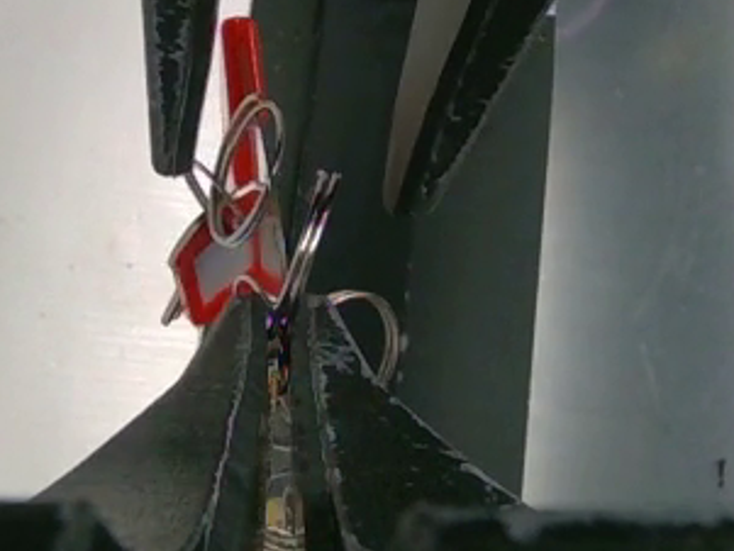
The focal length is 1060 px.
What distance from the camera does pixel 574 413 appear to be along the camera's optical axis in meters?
0.544

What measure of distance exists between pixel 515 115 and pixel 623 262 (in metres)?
0.095

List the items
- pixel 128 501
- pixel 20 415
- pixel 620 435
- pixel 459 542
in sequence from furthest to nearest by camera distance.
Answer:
1. pixel 620 435
2. pixel 20 415
3. pixel 128 501
4. pixel 459 542

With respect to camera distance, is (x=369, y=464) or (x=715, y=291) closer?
(x=369, y=464)

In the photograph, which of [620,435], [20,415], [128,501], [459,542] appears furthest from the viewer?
[620,435]

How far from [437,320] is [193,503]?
0.466 meters

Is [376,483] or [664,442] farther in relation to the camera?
[664,442]

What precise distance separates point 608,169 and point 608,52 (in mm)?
67

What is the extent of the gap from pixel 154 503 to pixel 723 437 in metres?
0.516

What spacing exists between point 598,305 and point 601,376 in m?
0.036

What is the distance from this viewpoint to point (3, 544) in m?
0.033

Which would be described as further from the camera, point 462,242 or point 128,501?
point 462,242

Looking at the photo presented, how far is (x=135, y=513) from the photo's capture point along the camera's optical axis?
0.075 m

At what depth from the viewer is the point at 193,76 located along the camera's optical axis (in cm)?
12.3

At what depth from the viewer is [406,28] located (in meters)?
0.570

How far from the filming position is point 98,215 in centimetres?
53.2

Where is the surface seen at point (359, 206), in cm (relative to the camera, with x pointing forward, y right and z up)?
(54.9, -0.4, 3.6)

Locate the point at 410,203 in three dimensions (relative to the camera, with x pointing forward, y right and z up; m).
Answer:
(0.140, 0.006, 0.010)

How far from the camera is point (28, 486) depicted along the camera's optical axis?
505 mm

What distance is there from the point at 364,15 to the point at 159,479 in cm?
51.1

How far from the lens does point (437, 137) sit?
131 millimetres

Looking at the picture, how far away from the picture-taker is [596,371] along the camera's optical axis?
55.0 cm

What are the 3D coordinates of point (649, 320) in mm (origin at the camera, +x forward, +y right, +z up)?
(558, 145, -22)
